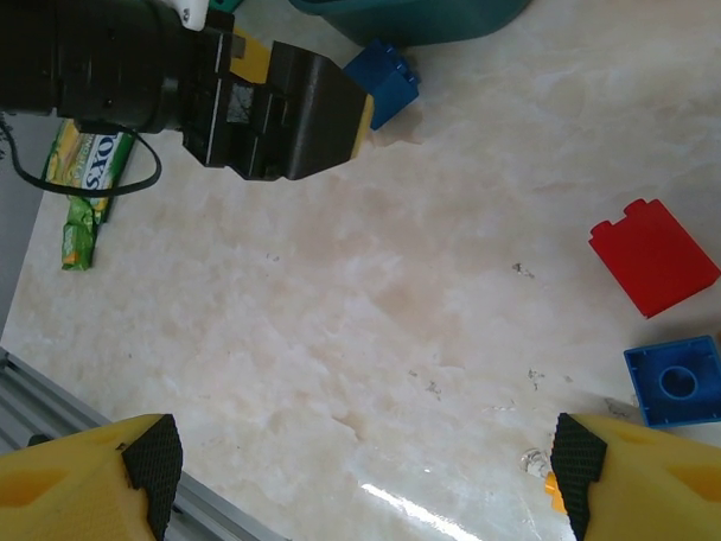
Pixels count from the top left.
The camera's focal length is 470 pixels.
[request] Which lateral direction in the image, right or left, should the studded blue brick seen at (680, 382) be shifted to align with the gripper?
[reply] Left
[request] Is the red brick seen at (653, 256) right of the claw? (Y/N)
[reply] Y
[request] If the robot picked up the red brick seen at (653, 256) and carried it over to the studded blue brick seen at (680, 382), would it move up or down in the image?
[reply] Down
